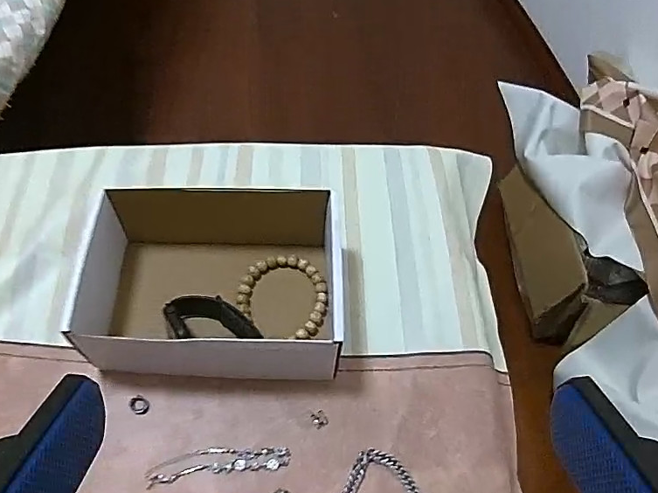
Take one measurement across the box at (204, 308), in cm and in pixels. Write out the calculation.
Real size ≈ 13.7 cm
Opposite edges: (204, 376), (205, 190)
Size in the image = sqrt((205 - 204)^2 + (376 - 190)^2) = 186 px
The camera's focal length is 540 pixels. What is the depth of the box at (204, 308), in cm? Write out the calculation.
Depth = focal length * real size / size in the image = 540 * 13.7 / 186 = 39.8 cm
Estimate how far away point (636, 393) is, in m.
0.656
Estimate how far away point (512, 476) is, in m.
0.341
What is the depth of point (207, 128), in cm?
115.3
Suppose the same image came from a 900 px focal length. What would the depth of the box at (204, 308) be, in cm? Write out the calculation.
Depth = focal length * real size / size in the image = 900 * 13.7 / 186 = 66.3 cm
